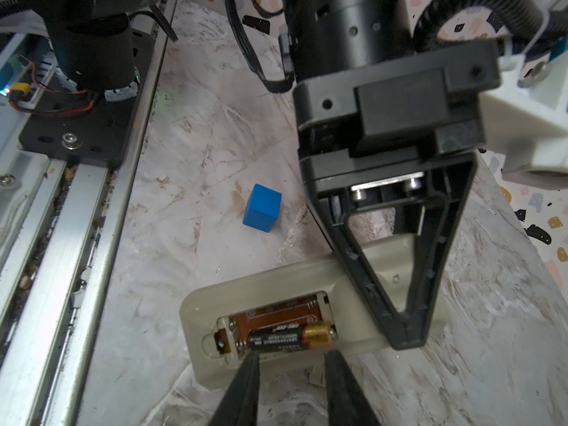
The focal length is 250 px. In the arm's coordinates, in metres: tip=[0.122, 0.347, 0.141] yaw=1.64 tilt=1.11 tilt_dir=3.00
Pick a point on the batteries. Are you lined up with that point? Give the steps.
Batteries: at (290, 337)
Going straight down, the gripper lands at: (226, 384)
Offset right in the image: about 0.008 m
Offset up in the image: about 0.012 m
Image right, in the arm's axes = (cos(yaw), sin(yaw)) = (cos(1.64), sin(1.64)) = (-0.069, 0.998)
Image up, in the arm's axes = (-sin(yaw), cos(yaw)) = (-0.998, -0.069)
Move = offset right * image right + offset up * image up = 0.008 * (-0.069, 0.998) + 0.012 * (-0.998, -0.069) = (-0.013, 0.007) m
Target = tip + move = (0.122, 0.347) + (-0.013, 0.007) = (0.109, 0.354) m
Distance to move = sqrt((-0.013)^2 + 0.007^2) = 0.015 m
Lined up (within 0.02 m)? 0.015 < 0.02, so yes
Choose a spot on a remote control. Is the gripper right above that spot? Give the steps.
Remote control: at (290, 279)
Going straight down, the gripper lands at: (226, 384)
Offset right in the image: about 0.003 m
Offset up in the image: about 0.036 m
Image right, in the arm's axes = (cos(yaw), sin(yaw)) = (cos(1.64), sin(1.64)) = (-0.069, 0.998)
Image up, in the arm's axes = (-sin(yaw), cos(yaw)) = (-0.998, -0.069)
Move = offset right * image right + offset up * image up = 0.003 * (-0.069, 0.998) + 0.036 * (-0.998, -0.069) = (-0.036, 0.001) m
Target = tip + move = (0.122, 0.347) + (-0.036, 0.001) = (0.086, 0.348) m
Distance to move = sqrt((-0.036)^2 + 0.001^2) = 0.036 m
Lined up (within 0.02 m)? 0.036 >= 0.02, so no
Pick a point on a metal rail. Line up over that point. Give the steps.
Metal rail: at (57, 231)
Going straight down, the gripper lands at: (226, 384)
Offset right in the image: about -0.142 m
Offset up in the image: about 0.092 m
Image right, in the arm's axes = (cos(yaw), sin(yaw)) = (cos(1.64), sin(1.64)) = (-0.069, 0.998)
Image up, in the arm's axes = (-sin(yaw), cos(yaw)) = (-0.998, -0.069)
Move = offset right * image right + offset up * image up = -0.142 * (-0.069, 0.998) + 0.092 * (-0.998, -0.069) = (-0.082, -0.148) m
Target = tip + move = (0.122, 0.347) + (-0.082, -0.148) = (0.040, 0.199) m
Distance to move = sqrt((-0.082)^2 + (-0.148)^2) = 0.169 m
Lined up before the move (within 0.02 m)? 0.169 >= 0.02, so no
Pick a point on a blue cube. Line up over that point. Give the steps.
Blue cube: at (262, 207)
Going straight down, the gripper lands at: (226, 384)
Offset right in the image: about 0.009 m
Offset up in the image: about 0.137 m
Image right, in the arm's axes = (cos(yaw), sin(yaw)) = (cos(1.64), sin(1.64)) = (-0.069, 0.998)
Image up, in the arm's axes = (-sin(yaw), cos(yaw)) = (-0.998, -0.069)
Move = offset right * image right + offset up * image up = 0.009 * (-0.069, 0.998) + 0.137 * (-0.998, -0.069) = (-0.137, 0.000) m
Target = tip + move = (0.122, 0.347) + (-0.137, 0.000) = (-0.015, 0.347) m
Distance to move = sqrt((-0.137)^2 + 0.000^2) = 0.137 m
Lined up before the move (within 0.02 m)? 0.137 >= 0.02, so no
